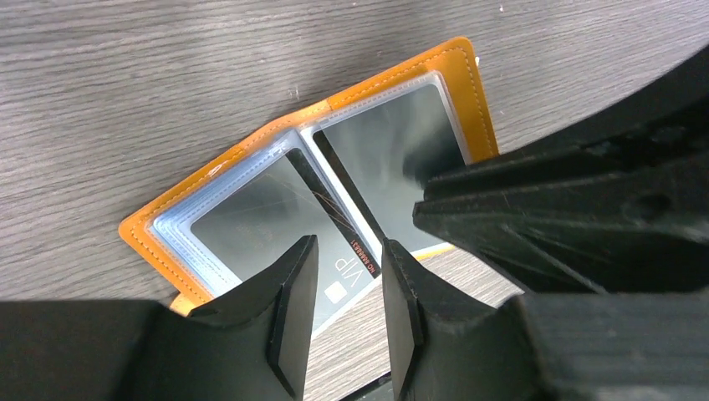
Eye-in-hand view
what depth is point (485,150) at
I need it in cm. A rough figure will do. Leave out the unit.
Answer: 16
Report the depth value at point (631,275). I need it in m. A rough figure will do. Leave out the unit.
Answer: 0.12
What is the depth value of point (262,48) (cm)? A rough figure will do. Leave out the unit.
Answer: 14
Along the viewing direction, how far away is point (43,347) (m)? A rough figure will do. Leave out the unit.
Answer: 0.03
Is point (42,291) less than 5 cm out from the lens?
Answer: no
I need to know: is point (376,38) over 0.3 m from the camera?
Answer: no
